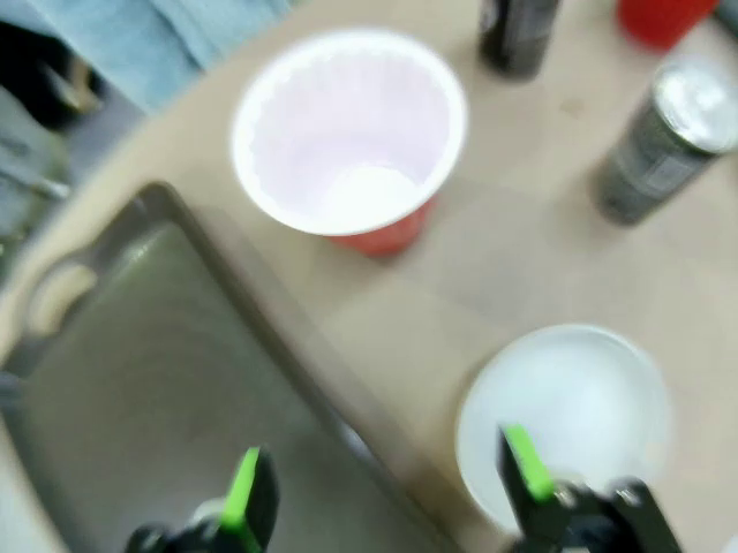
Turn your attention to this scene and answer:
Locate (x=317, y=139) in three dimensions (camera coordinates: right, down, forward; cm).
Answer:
(-2.4, -8.4, 23.1)

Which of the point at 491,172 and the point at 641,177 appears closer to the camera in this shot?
the point at 641,177

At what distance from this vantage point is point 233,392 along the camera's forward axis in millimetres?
246

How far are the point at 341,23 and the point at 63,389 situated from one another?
35.6cm

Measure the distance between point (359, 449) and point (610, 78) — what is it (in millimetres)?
351

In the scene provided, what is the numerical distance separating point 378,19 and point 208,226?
21.6 cm

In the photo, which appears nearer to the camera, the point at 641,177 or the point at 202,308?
the point at 641,177

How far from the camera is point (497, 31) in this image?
9.32 inches

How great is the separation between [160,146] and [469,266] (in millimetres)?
243

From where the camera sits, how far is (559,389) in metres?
0.219

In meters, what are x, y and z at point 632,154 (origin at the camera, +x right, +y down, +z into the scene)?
(0.157, -0.075, 0.197)

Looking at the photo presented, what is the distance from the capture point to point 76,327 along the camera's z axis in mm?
256

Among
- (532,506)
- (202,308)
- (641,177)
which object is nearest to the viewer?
(532,506)

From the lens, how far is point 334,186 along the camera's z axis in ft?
0.854

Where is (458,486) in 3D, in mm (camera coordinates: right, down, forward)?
(60, 122, 229)

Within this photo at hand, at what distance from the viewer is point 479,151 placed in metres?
0.272

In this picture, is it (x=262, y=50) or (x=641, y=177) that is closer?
(x=641, y=177)

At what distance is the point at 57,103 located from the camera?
1.187 metres

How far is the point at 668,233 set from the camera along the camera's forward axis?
0.834ft

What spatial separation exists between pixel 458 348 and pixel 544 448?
81mm

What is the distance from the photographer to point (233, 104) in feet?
0.949

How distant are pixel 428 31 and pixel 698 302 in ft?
0.988

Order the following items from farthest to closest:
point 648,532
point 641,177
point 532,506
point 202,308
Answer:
1. point 202,308
2. point 641,177
3. point 532,506
4. point 648,532
